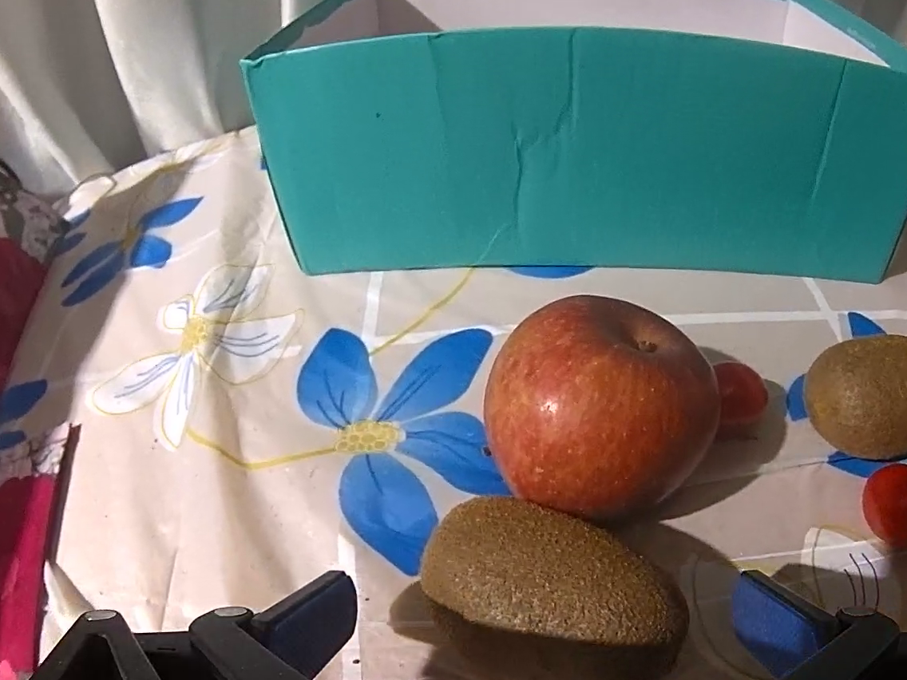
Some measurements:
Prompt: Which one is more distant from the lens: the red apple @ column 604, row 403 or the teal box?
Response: the teal box

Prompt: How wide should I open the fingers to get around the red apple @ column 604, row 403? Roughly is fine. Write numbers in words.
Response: six centimetres

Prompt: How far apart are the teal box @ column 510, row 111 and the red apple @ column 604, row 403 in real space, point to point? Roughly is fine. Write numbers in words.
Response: thirteen centimetres

